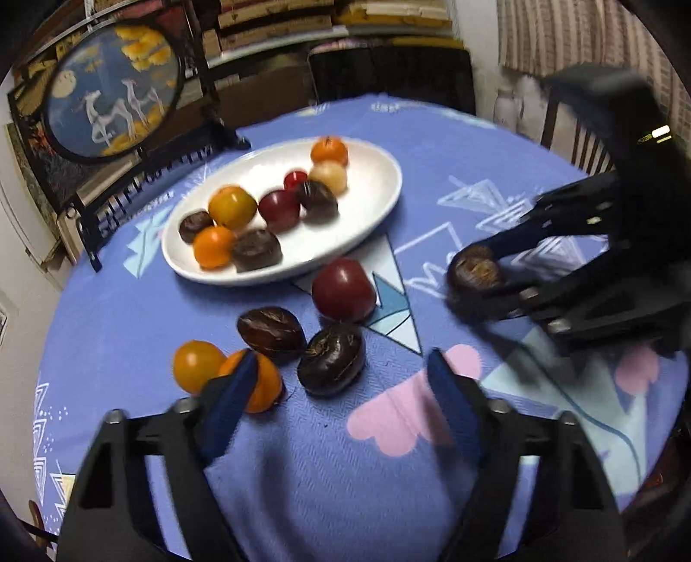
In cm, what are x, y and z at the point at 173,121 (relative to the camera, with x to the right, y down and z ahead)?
(-75.9, -73.4, 84.8)

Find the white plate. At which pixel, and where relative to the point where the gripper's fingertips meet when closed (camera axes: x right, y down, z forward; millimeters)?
[371, 203], offset (29, -113, 116)

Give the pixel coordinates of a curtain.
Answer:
(553, 39)

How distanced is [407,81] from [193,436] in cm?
195.4

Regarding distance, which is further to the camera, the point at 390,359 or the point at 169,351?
the point at 169,351

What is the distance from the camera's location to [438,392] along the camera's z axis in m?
0.098

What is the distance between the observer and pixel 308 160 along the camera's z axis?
1.073 feet

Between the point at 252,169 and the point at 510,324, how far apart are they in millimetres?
348

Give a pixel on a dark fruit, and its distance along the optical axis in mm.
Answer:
[331,365], 122 mm

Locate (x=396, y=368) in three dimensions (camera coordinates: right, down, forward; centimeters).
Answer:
(3.2, 5.0, 14.8)

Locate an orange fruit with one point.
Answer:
[259, 385]

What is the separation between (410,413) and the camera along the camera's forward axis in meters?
0.128

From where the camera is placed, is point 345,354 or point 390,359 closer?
point 345,354

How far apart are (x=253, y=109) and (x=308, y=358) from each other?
1.242 meters

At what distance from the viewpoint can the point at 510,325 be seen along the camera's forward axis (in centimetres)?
14.9

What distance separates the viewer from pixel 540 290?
0.102 metres

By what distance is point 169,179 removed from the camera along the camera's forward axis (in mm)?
429

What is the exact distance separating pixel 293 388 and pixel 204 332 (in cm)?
9.0

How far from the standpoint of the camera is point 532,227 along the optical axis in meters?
0.137

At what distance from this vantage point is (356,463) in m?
0.115

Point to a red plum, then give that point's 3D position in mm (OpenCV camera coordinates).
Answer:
(343,289), at (1, 3, 152)

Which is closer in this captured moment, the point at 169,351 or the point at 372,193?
the point at 169,351
